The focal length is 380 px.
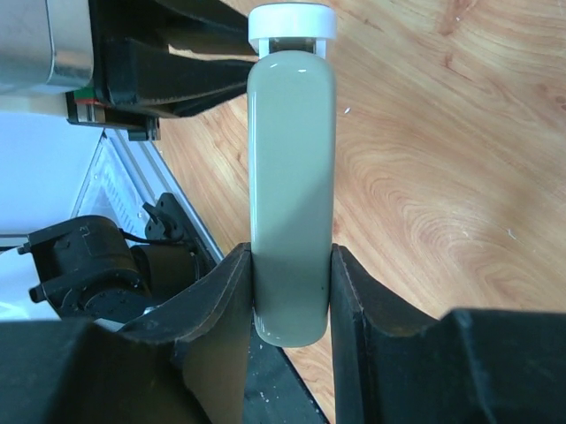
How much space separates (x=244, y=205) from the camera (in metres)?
0.373

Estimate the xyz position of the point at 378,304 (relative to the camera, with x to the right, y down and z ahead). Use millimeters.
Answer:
(22, 21, 86)

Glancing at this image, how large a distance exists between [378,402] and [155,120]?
0.632ft

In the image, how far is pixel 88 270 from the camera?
299 millimetres

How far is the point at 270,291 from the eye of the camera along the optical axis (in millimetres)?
130

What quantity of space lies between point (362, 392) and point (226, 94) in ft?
0.624

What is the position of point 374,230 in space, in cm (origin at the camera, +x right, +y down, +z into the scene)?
(6.7, 1.4, 27.7)

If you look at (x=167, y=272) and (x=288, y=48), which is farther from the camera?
(x=167, y=272)

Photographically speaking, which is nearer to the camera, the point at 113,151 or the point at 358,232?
the point at 358,232

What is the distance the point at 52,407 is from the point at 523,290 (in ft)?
0.788

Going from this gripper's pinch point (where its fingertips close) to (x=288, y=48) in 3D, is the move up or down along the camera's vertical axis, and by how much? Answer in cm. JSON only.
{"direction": "up", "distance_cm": 7.0}

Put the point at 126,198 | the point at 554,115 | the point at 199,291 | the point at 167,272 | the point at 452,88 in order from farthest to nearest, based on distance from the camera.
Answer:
the point at 126,198 > the point at 167,272 > the point at 452,88 > the point at 554,115 > the point at 199,291

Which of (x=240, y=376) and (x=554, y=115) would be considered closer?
(x=240, y=376)

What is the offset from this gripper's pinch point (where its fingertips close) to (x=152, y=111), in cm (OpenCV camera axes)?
(-5.7, -6.3, 2.6)

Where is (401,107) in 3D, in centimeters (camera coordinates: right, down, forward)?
(8.4, -7.4, 26.5)

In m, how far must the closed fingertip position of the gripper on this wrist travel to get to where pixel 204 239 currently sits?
0.278

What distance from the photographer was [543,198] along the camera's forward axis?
0.207 m

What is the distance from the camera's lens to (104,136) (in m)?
0.589

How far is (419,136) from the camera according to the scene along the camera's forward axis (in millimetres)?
256

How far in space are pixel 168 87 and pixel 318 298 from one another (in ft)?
0.328

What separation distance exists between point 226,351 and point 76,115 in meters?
0.105

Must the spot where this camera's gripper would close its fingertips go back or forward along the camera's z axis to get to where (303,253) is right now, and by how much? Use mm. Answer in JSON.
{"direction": "back", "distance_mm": 22}

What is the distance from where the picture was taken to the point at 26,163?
561mm

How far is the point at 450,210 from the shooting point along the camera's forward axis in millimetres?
241

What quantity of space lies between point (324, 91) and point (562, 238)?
0.170m

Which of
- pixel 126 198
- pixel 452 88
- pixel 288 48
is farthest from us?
pixel 126 198

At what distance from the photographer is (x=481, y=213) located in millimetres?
229
